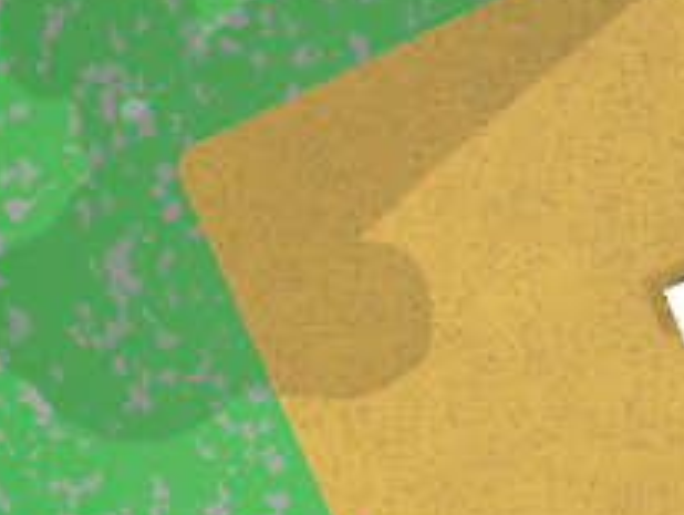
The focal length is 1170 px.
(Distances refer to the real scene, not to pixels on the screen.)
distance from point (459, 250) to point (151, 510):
0.187 metres
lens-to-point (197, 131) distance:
0.486 metres
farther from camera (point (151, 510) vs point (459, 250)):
point (151, 510)
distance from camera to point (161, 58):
0.487 metres
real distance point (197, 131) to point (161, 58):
0.031 metres
